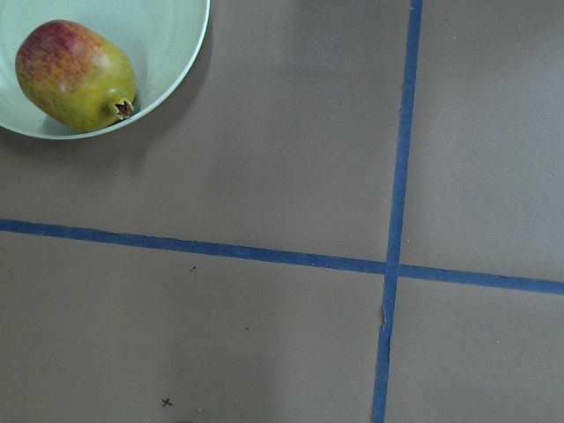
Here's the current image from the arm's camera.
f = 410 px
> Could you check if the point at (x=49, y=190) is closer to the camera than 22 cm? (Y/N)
N
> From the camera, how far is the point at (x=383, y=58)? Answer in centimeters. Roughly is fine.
34 cm
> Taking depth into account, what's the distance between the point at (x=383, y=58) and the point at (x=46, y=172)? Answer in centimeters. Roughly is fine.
30 cm
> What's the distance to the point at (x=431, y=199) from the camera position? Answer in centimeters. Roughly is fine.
33 cm
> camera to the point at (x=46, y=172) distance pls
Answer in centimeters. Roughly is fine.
34 cm
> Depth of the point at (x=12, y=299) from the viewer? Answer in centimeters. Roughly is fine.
34 cm
